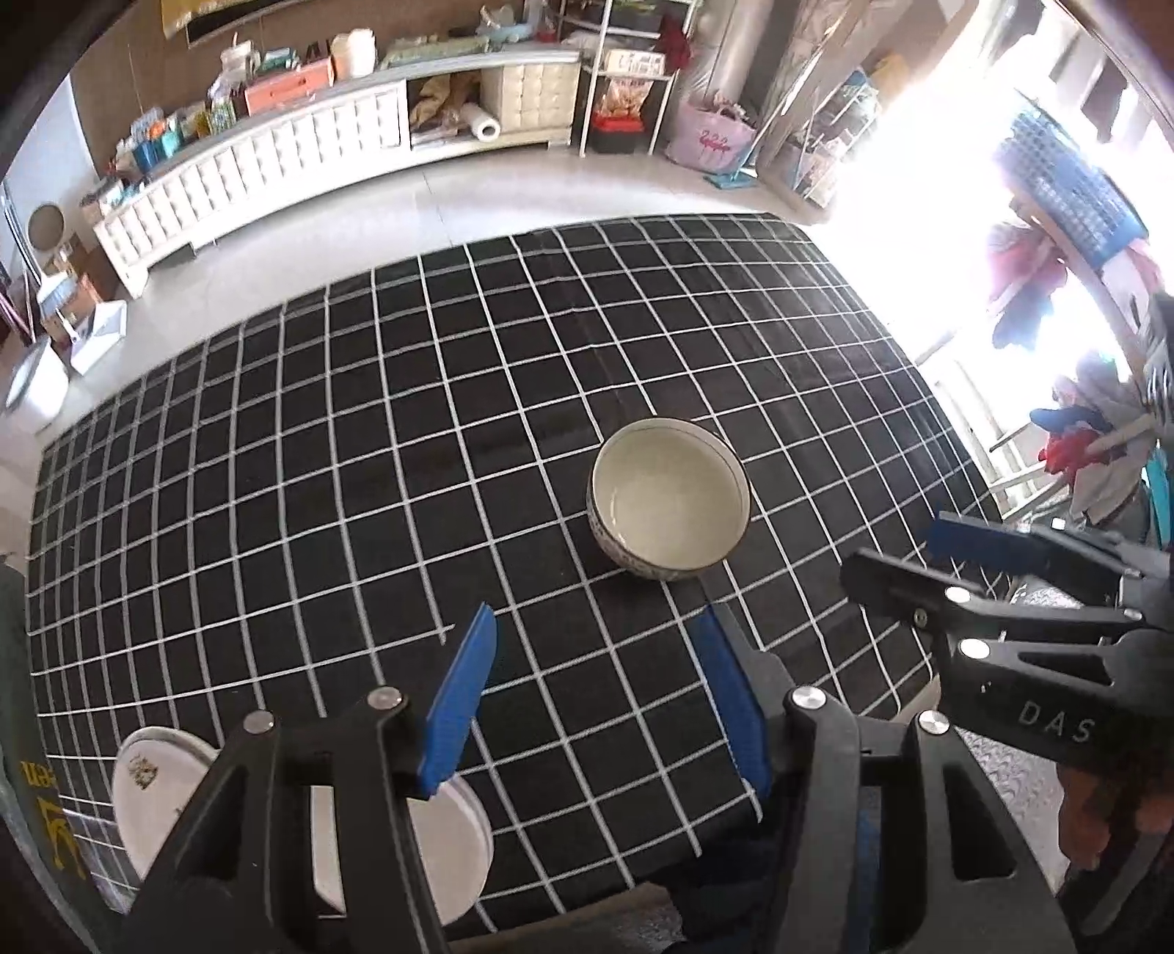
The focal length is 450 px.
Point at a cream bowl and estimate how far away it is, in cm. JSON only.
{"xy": [670, 500], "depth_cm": 29.1}
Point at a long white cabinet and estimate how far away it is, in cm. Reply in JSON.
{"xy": [294, 162], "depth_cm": 86.6}
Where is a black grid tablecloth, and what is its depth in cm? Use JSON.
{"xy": [367, 441], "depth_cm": 31.3}
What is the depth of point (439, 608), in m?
0.275
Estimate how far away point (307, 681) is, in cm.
23.9
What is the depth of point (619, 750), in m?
0.254
